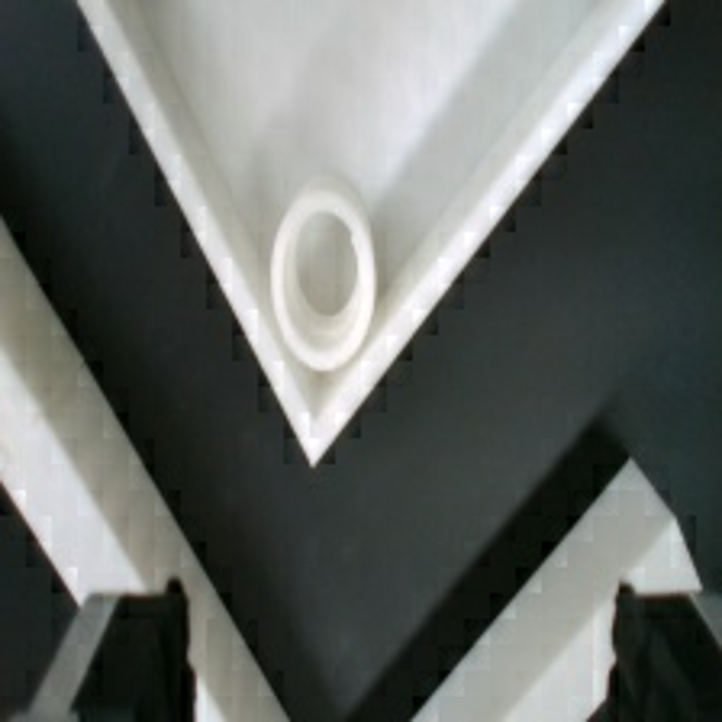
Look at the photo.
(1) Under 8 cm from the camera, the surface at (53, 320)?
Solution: no
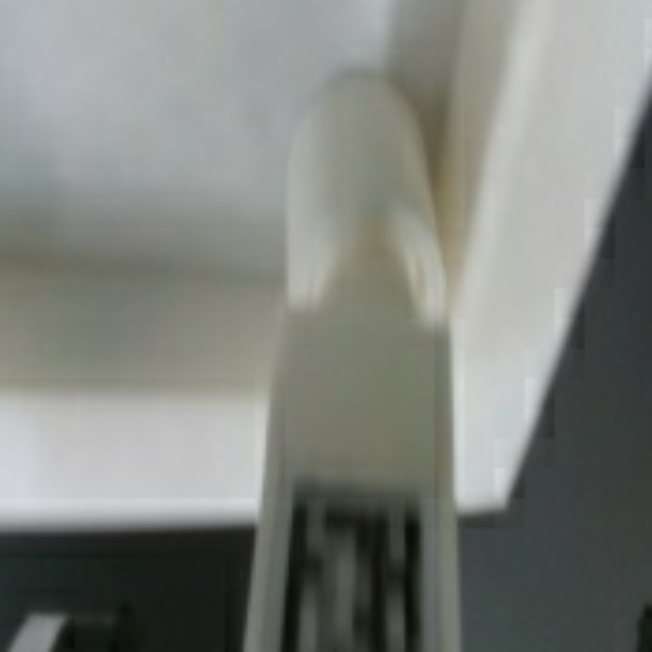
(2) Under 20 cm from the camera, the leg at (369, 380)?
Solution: yes
